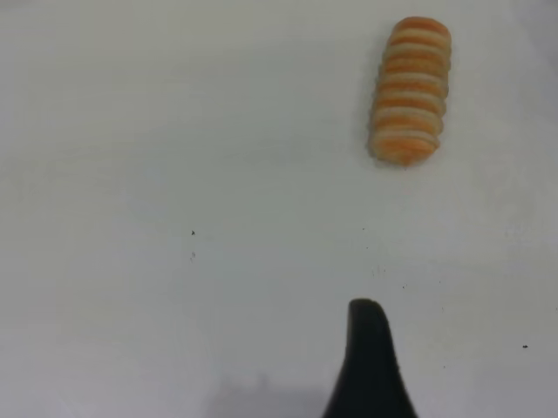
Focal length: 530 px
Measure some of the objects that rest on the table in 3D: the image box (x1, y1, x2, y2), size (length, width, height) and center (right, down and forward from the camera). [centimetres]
orange striped bread roll: [369, 17, 451, 165]; [14.3, 6.2, 3.8]; [12.2, -10.8, 49.9] cm

